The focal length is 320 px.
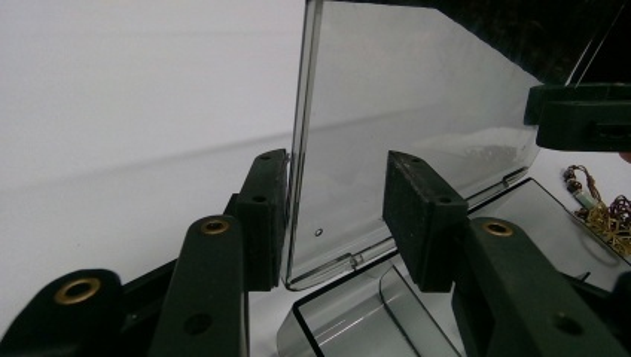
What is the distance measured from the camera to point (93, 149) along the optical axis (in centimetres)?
18.0

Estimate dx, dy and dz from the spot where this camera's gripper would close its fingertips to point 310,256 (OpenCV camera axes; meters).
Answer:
(-0.007, 0.032, 0.005)

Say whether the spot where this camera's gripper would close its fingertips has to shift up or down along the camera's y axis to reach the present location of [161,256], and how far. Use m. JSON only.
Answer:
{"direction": "down", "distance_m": 0.042}

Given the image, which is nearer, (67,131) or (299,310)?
(299,310)

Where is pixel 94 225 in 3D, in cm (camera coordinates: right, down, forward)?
(-10.5, 2.2, 15.3)

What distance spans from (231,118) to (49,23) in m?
0.157

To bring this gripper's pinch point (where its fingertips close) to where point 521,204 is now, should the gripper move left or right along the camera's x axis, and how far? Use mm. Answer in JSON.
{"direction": "right", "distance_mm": 130}

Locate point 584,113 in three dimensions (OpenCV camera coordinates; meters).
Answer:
(0.125, -0.030, 0.149)

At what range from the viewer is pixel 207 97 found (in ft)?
0.774

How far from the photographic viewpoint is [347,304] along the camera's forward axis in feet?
0.528

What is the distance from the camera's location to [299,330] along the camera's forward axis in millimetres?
107

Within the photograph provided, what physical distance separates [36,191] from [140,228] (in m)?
0.053

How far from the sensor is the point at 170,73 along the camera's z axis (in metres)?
0.241

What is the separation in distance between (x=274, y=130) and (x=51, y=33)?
177 mm

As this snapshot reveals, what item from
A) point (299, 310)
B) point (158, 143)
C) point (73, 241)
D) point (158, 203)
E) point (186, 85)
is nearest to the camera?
point (299, 310)

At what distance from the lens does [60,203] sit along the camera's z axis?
155 mm

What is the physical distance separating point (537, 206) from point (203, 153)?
0.698 feet

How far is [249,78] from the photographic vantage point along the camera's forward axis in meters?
0.267

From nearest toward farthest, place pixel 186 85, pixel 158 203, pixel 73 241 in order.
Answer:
pixel 73 241 → pixel 158 203 → pixel 186 85

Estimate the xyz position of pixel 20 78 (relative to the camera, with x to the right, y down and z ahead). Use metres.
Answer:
(-0.182, -0.062, 0.197)

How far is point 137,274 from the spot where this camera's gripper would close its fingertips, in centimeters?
10.4

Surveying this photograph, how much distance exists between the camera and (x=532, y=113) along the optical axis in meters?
0.190

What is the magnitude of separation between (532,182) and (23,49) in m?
0.343

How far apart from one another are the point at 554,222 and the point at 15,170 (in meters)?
0.300

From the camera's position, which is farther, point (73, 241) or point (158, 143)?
point (158, 143)

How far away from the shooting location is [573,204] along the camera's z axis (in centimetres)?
28.2

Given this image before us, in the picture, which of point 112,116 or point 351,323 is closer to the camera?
point 351,323
